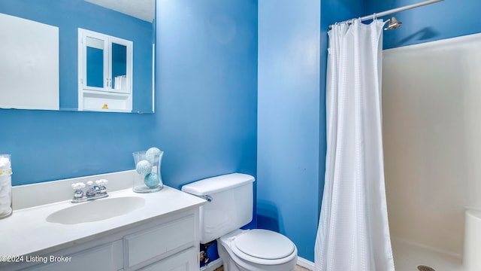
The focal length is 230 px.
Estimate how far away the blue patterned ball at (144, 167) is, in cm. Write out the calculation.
Endpoints: (135, 167), (151, 167)
True size ~ 8.8 cm
Apparent size = 151 - 135 = 16 px
Distance from the camera = focal length * true size / apparent size = 230 * 8.8 / 16 = 126.5 cm
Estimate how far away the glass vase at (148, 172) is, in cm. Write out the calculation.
Endpoints: (145, 151), (145, 192)
True size ~ 23.7 cm
Apparent size = 192 - 151 = 41 px
Distance from the camera = focal length * true size / apparent size = 230 * 23.7 / 41 = 133.0 cm
